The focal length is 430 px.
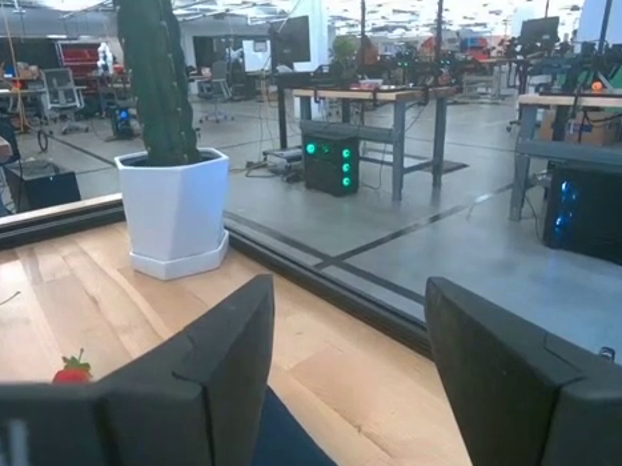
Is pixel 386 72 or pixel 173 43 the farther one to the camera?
pixel 386 72

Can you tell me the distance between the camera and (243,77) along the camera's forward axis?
4083mm

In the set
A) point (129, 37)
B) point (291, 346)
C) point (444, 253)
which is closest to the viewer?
point (291, 346)

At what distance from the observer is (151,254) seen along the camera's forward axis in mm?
542

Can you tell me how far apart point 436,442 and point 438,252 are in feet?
6.668

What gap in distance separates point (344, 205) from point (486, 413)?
9.652 ft

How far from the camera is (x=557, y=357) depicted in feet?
0.218

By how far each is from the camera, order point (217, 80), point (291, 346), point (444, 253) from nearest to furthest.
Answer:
point (291, 346) → point (444, 253) → point (217, 80)

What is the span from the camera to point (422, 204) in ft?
9.789

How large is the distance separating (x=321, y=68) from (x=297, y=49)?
215mm

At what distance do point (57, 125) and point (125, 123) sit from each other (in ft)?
1.968

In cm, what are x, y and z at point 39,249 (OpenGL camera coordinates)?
(-40.4, -2.5, -64.2)

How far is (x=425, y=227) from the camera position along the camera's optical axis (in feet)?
8.462

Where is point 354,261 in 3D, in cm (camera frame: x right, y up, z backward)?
(22.0, -14.3, -218.2)

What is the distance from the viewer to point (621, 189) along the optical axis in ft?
6.617

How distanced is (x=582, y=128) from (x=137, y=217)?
270.9cm

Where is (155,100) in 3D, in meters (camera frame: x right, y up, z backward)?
(-0.178, 0.152, -0.496)

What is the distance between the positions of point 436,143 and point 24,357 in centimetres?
341.7

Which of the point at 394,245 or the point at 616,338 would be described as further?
the point at 394,245

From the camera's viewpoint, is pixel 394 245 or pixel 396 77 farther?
pixel 396 77

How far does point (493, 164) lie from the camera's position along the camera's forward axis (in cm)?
371.5

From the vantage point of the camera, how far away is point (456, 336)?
8.9 centimetres

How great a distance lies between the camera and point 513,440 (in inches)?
2.75
